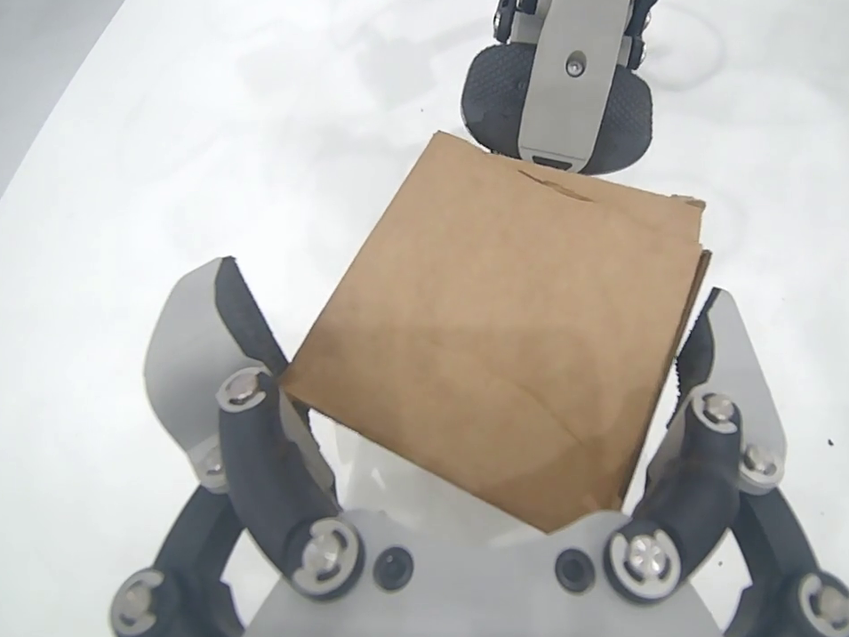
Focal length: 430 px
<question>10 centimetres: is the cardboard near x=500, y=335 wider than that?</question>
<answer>no</answer>
